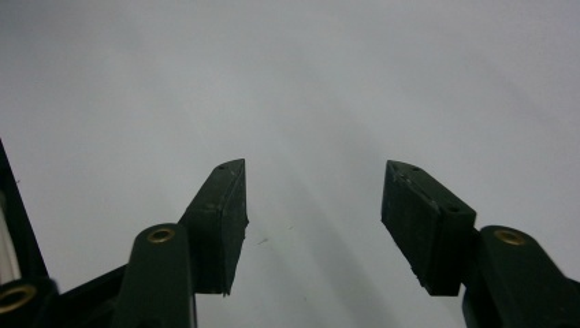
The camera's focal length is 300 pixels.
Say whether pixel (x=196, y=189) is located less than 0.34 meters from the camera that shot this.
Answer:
yes
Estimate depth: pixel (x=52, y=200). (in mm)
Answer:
194 millimeters
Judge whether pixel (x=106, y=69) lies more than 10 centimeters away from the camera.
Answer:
yes
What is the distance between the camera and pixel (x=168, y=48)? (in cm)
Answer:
24 centimeters
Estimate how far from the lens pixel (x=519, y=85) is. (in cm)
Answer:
23 centimeters
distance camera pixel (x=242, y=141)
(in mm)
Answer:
210 millimeters
